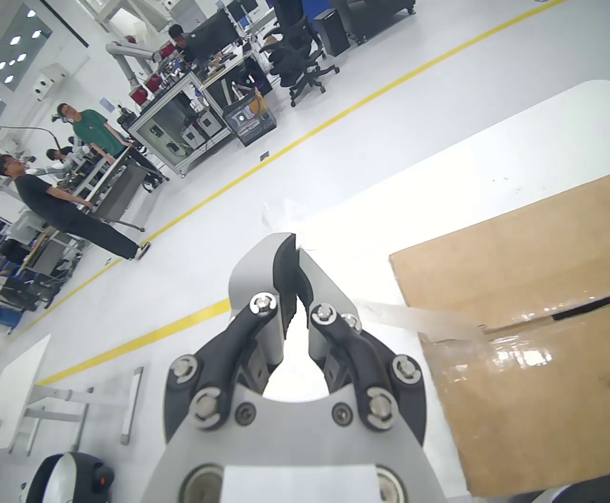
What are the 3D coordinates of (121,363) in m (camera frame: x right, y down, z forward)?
(-1.421, 0.879, 1.755)

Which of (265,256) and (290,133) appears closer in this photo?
(265,256)

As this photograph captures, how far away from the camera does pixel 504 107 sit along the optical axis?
1.268m

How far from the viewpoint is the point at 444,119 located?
1457 millimetres

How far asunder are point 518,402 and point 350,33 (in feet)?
13.432

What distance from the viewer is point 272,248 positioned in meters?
0.116

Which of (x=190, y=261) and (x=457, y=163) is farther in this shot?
(x=190, y=261)

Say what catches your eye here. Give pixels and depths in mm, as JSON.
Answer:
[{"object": "box", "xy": [515, 285], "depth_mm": 214}]

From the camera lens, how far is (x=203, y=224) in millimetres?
2291

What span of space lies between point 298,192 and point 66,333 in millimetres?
3272

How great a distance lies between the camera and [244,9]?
149.55 inches

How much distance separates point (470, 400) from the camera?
0.191 metres

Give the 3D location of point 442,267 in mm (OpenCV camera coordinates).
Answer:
(168, 15, 259)

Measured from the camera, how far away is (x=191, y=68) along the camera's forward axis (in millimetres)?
2502

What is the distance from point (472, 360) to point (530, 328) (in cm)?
6.0

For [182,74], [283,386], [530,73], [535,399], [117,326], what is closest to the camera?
[535,399]

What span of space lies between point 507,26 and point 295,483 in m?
3.120

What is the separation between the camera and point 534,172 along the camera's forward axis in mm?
406
